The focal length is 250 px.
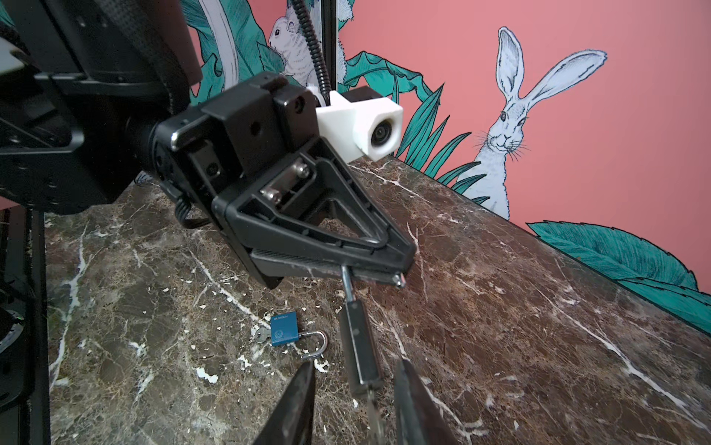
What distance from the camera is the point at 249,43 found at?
0.600 metres

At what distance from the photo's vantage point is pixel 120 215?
479 mm

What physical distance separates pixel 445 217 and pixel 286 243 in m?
0.470

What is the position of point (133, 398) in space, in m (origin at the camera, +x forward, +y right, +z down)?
(0.281, -0.248, 0.177)

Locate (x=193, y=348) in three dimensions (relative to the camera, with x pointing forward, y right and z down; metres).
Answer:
(0.321, -0.206, 0.141)

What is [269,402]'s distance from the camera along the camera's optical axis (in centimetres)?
28.5

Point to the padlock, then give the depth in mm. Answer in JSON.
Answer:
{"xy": [359, 347], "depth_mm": 91}

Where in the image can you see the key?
(374, 414)

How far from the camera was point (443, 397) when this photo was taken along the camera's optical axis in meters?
0.297

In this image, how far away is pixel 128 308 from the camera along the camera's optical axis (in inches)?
13.87

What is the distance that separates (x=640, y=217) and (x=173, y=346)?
0.724m

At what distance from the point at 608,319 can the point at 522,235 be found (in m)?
0.175

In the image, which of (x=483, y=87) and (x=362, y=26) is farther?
(x=362, y=26)

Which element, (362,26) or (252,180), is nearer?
(252,180)

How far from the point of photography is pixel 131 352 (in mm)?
314

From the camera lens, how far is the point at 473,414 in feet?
0.938

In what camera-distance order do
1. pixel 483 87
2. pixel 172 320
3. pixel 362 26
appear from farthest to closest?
pixel 362 26, pixel 483 87, pixel 172 320

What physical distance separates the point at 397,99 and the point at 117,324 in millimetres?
692

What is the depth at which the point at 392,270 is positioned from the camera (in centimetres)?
10.9
